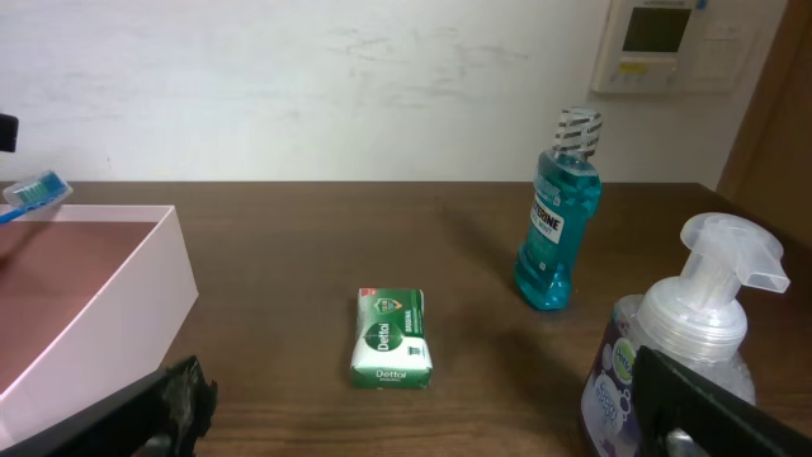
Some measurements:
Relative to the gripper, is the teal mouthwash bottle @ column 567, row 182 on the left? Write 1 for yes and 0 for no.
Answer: 0
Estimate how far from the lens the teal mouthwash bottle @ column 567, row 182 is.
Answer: 328mm.
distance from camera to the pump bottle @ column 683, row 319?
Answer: 193mm.
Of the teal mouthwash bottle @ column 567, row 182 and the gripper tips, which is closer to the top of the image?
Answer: The teal mouthwash bottle @ column 567, row 182.
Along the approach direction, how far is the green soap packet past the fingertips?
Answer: 147mm.
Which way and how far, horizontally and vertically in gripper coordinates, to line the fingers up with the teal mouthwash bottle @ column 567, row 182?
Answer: Right 130mm, down 32mm.
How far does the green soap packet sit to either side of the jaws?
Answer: Left 9mm.
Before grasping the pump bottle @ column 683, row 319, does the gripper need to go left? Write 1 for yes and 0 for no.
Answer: 0
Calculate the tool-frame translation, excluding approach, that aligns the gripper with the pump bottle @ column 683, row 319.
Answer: Right 132mm, down 49mm.
